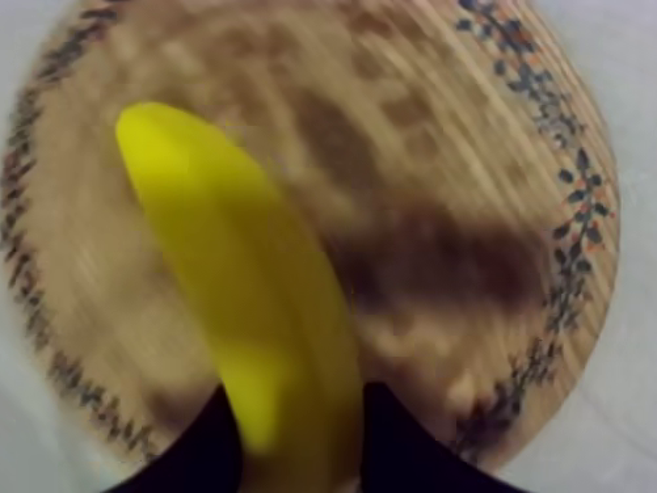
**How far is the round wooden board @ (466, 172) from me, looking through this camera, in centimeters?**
Somewhere near 21.8 centimeters.

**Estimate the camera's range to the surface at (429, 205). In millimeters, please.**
224 millimeters, roughly.

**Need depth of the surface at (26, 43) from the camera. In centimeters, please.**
24.9 centimeters from the camera.

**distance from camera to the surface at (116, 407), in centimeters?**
26.8 centimeters, roughly.

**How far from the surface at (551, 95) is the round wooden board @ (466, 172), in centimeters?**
approx 5.4 centimeters

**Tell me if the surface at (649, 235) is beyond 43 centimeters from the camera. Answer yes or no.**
no

